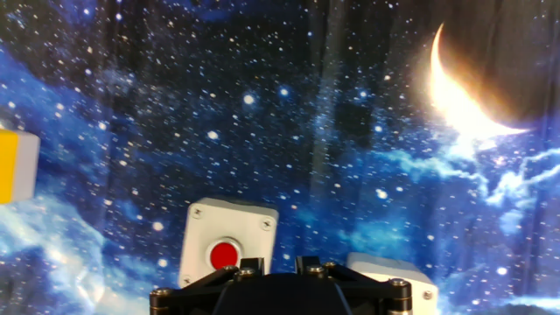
(1) Estimate the distance between the camera and the red button at <224, 255>. Use centimeters. Number only.
Solution: 32.7
(2) Tell me if the surface at <301, 251> is beyond 52 cm from the camera. Reply YES or NO.
Solution: NO
(3) How far from the camera would you say the surface at <348, 91> is? Use centimeters. Number only.
Solution: 41.1
(4) Looking at this photo, what's the depth of the surface at <20, 104>? Use centimeters. Number only.
Solution: 42.4
(5) If you measured straight from the red button at <224, 255> to the surface at <436, 66> with a ruler, what would you get? Use centimeters. Number only.
Solution: 28.2
(6) depth of the surface at <323, 150>
Use centimeters. Number only.
Solution: 41.4
(7) Please tell me the depth of the surface at <388, 69> as seen from the camera. Use centimeters. Number only.
Solution: 40.9
(8) how far away is the surface at <36, 265> from the camera in this shot
Use centimeters. Number only.
Solution: 42.9
